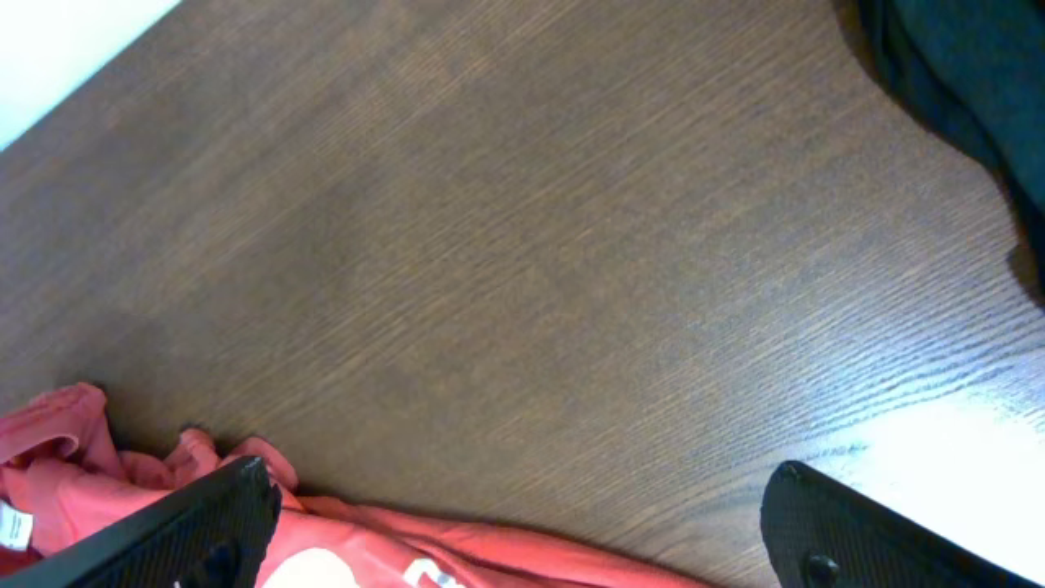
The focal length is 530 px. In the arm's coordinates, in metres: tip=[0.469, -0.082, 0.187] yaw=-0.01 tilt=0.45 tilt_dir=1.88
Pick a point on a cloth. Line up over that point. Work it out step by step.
Cloth: pixel (77, 482)
Going straight down, the gripper lands at: (573, 357)
Error right in the picture ≈ -0.266 m
Error up in the picture ≈ -0.071 m
Picture right, in the arm's axes = (cos(yaw), sin(yaw)) = (cos(-0.01), sin(-0.01)) = (1.000, -0.010)
Picture up, in the arm's axes = (-sin(yaw), cos(yaw)) = (0.010, 1.000)
Move = error right × picture right + error up × picture up = -0.266 × (1.000, -0.010) + (-0.071) × (0.010, 1.000) = (-0.267, -0.068) m
New position = tip + move = (0.469, -0.082) + (-0.267, -0.068) = (0.202, -0.150) m
Length of the move = √((-0.267)² + (-0.068)²) = 0.276 m
Lined up before moving (within 0.02 m)? 0.276 ≥ 0.02, so no
